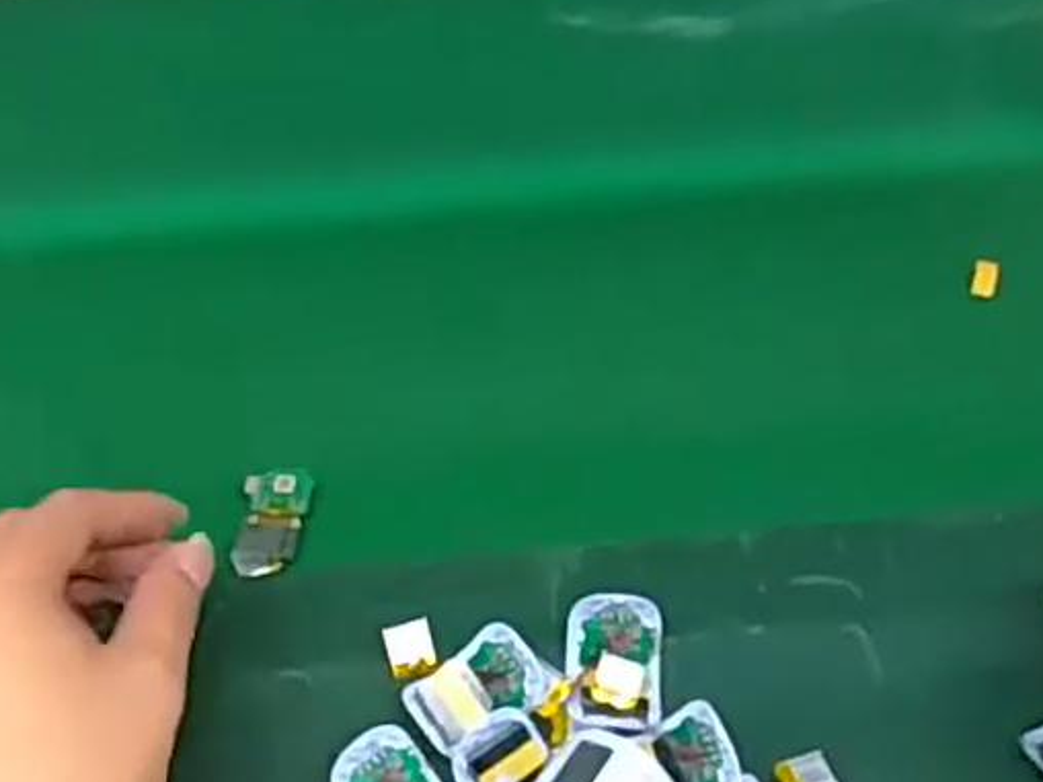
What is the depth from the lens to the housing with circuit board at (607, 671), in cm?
41.2
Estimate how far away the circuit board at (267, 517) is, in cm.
47.8
